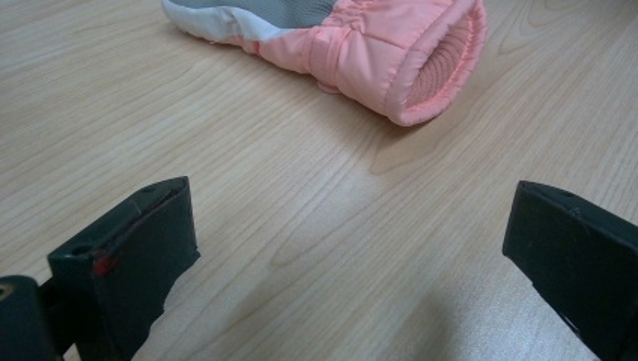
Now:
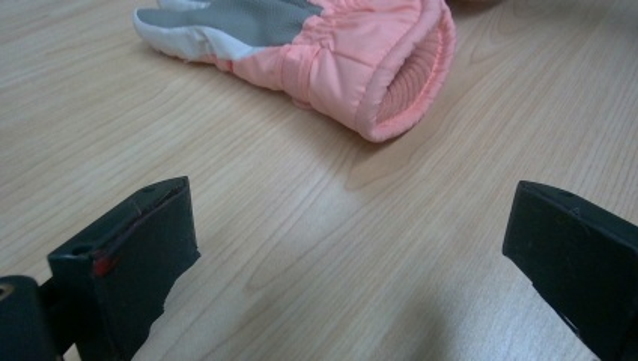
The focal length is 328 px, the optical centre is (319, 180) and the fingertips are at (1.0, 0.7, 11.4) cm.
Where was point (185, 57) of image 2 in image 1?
[211, 39]
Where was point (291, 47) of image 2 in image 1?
[320, 29]
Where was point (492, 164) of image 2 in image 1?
[520, 154]
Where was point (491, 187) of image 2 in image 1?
[519, 177]
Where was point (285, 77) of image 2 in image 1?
[313, 59]
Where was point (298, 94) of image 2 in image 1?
[325, 76]
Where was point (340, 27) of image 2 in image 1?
[371, 10]
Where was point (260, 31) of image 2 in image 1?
[289, 12]
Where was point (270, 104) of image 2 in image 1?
[295, 87]
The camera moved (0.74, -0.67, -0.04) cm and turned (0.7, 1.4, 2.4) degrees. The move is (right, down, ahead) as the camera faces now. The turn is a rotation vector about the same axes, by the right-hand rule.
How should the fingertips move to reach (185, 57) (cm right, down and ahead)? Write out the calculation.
Match in image 1: (211, 39)
Lens distortion: small
Corrected for the turn = (211, 39) rotated by (-0.7, -1.4, -2.4) degrees = (197, 47)
Shift in x = 197 - 185 = 12 px
Pixels from centre = 197 - 319 = -122 px
Depth = (focal length · move right - pixels from centre · move ahead) / shift = (328 · 0.74 - (-122) · (-0.04)) / 12 = (242.72 - 4.88) / 12 = 237.84 / 12 = 19.8 cm
Right of the camera = (x - centre x) · depth / focal length = (185 - 319) · 19.8 / 328 = -8.1 cm
Down from the camera = (y - centre y) · depth / focal length = (57 - 180) · 19.8 / 328 = -7.4 cm
Offset = (right, down, depth) - fingertips = (-8.1, -7.4, 19.8) - (1.0, 0.7, 11.4) = (-9.1, -8.1, 8.4) cm
Between the fingers? no
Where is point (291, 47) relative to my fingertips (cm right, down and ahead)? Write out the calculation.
Match in image 1: (320, 29)
Lens distortion: small
Corrected for the turn = (320, 29) rotated by (-0.7, -1.4, -2.4) degrees = (306, 34)
Shift in x = 306 - 291 = 15 px
Pixels from centre = 306 - 319 = -13 px
Depth = (focal length · move right - pixels from centre · move ahead) / shift = (328 · 0.74 - (-13) · (-0.04)) / 15 = (242.72 - 0.52) / 15 = 242.2 / 15 = 16.1 cm
Right of the camera = (x - centre x) · depth / focal length = (291 - 319) · 16.1 / 328 = -1.4 cm
Down from the camera = (y - centre y) · depth / focal length = (47 - 180) · 16.1 / 328 = -6.5 cm
Offset = (right, down, depth) - fingertips = (-1.4, -6.5, 16.1) - (1.0, 0.7, 11.4) = (-2.4, -7.2, 4.7) cm
Between the fingers? no
